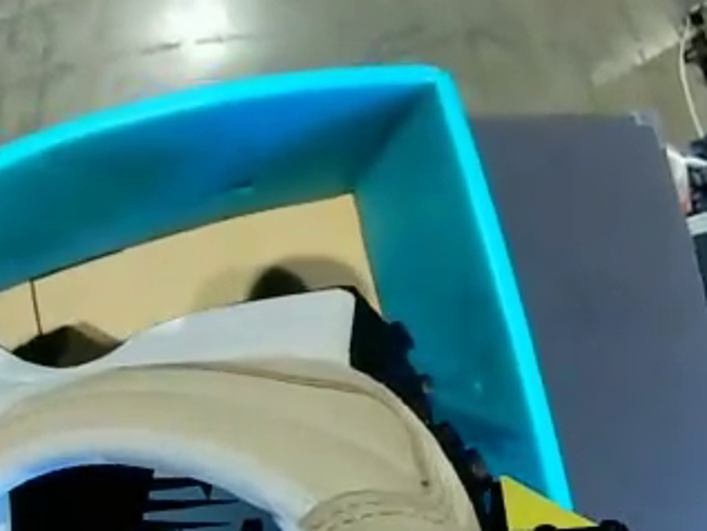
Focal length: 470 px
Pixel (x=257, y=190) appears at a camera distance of 24.0 cm.
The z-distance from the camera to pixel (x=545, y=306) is 31.9 cm.
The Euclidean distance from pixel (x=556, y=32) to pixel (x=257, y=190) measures 159.3 cm.
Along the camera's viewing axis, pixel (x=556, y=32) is 141.0 cm out.
